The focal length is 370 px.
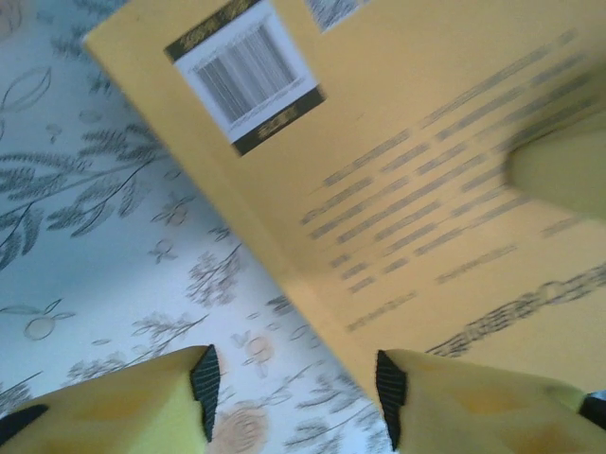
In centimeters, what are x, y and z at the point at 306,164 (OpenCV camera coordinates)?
(0.0, -2.1, 12.1)

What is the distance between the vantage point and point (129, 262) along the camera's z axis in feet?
0.49

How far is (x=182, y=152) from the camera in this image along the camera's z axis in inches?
4.47

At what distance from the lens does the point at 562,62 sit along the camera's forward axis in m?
0.12

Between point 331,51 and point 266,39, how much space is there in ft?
0.06

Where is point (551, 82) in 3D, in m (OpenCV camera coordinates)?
(0.078, -0.046, 0.117)

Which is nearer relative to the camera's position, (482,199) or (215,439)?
(482,199)

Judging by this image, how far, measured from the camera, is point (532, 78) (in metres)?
0.12

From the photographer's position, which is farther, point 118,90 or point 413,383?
point 118,90

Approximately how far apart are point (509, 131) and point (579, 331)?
9.0cm

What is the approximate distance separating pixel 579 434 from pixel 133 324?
5.77 inches

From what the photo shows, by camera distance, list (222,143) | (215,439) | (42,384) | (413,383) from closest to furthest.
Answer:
(413,383) → (222,143) → (42,384) → (215,439)

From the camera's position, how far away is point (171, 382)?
0.235 ft

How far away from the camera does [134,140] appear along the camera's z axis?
150mm

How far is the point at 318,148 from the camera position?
0.12 m

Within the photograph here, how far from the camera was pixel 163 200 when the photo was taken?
15.5 cm

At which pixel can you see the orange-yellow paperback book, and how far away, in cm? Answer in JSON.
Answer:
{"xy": [445, 190], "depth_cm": 12.7}

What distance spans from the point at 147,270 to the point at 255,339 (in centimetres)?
5.9
